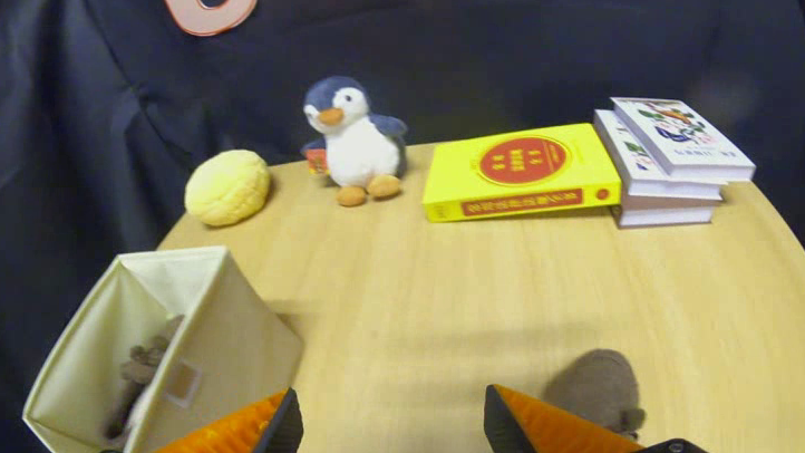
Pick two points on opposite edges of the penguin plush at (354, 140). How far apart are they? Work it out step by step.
Actual size: about 13.6 cm
Edges: (318, 140), (403, 142)
Apparent size = sqrt((403 - 318)^2 + (142 - 140)^2) = 85 px
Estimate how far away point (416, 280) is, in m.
0.430
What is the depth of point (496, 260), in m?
0.419
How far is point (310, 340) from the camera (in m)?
0.400
